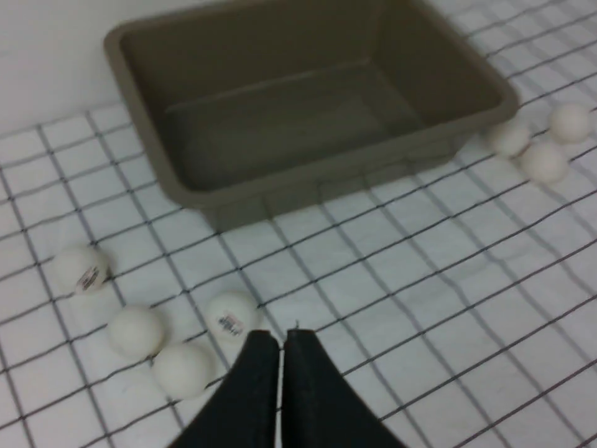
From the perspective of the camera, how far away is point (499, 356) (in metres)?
0.455

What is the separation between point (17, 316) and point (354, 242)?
28.9 cm

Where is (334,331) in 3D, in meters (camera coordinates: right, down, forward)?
(0.029, 0.087, 0.454)

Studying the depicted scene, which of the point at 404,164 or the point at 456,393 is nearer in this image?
the point at 456,393

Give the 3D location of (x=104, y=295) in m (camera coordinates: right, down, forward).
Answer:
(-0.159, 0.059, 0.454)

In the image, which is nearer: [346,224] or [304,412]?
[304,412]

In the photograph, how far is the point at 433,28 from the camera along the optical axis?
0.547 meters

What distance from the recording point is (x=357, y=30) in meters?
0.597

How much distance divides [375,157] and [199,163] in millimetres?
188

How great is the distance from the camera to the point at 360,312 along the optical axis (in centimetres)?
46.7

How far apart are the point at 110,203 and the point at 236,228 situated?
0.396 feet

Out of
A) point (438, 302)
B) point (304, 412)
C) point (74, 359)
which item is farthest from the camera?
point (438, 302)

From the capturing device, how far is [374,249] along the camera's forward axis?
51.1 cm

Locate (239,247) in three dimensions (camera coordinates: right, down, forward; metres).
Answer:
(-0.052, 0.021, 0.497)

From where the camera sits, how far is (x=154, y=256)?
0.481 metres

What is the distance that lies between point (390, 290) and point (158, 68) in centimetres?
29.4

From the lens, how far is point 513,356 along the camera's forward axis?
455 mm

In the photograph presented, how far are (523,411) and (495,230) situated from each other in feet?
0.577

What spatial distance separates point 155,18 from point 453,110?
286 mm

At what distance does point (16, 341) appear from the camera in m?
0.421

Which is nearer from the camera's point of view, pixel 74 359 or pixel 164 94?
pixel 74 359

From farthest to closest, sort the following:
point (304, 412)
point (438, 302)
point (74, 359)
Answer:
point (438, 302), point (74, 359), point (304, 412)

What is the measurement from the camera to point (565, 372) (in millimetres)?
453
